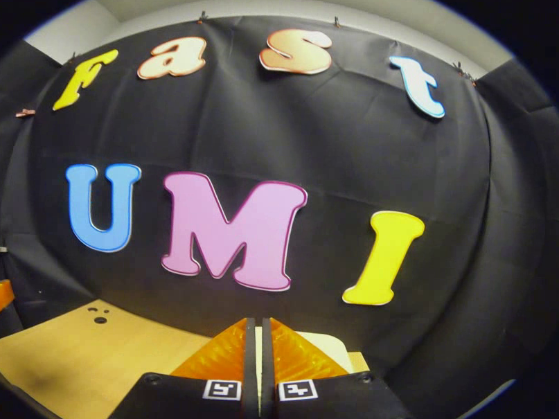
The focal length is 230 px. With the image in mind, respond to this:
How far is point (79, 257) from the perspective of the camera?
1.709ft

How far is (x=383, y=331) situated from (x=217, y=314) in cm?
55.4

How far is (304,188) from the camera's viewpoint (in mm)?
503

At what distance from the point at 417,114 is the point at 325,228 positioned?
46.1 cm

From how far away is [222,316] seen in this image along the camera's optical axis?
584mm

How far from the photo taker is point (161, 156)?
48.7 cm

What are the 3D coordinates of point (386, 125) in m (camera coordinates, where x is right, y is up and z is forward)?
(0.281, 0.250, 0.486)

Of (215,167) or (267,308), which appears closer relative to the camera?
(215,167)

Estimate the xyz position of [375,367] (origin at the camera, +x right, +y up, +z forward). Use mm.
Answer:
(413, -692, 599)

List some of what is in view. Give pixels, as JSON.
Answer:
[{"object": "table", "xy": [90, 363]}, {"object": "bin", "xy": [330, 348]}]

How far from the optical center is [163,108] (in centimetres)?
47.4

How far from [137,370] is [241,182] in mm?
669

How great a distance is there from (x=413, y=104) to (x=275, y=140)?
430 millimetres

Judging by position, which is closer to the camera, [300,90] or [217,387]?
[217,387]

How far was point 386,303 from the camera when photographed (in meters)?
0.547

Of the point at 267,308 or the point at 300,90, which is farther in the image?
the point at 267,308

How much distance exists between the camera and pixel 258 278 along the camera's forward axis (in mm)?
529

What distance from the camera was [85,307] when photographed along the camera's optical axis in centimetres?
54.5
